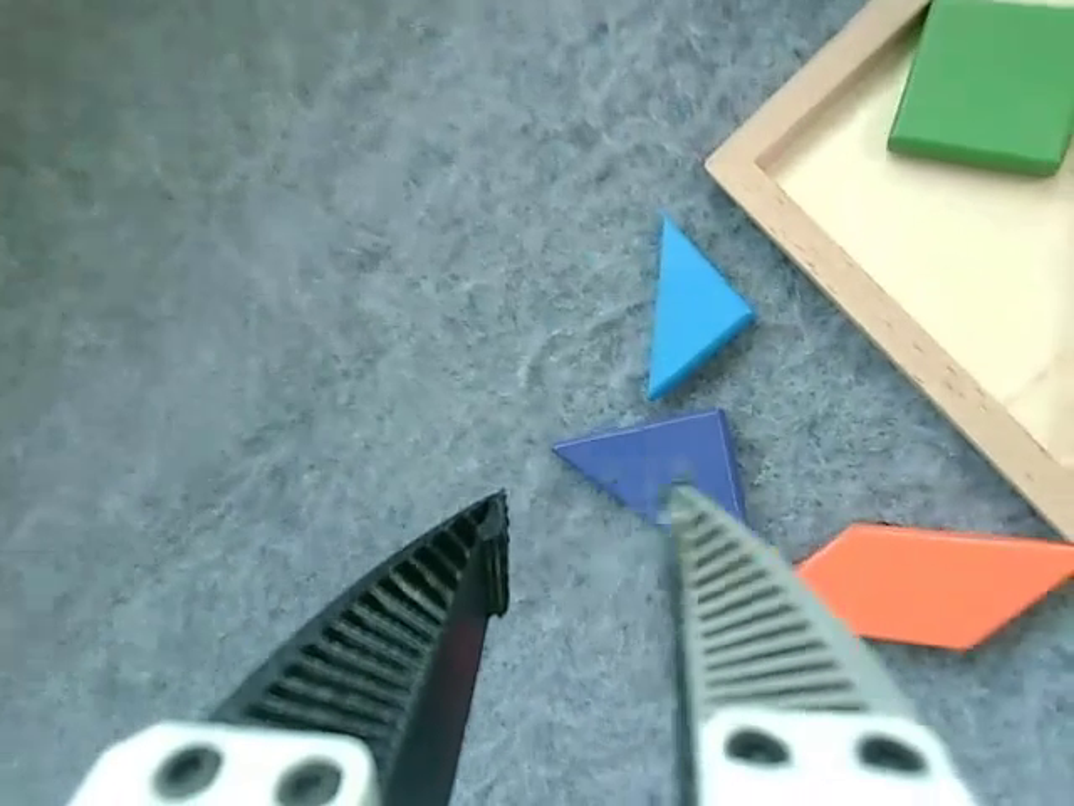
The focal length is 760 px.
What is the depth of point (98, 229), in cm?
28.7
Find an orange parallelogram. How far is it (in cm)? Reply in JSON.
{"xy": [938, 581], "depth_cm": 16.9}
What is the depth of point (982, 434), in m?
0.168
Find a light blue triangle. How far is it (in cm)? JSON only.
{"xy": [692, 313], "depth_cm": 19.3}
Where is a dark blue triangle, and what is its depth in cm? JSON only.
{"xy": [663, 459], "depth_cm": 19.4}
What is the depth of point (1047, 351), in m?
0.168
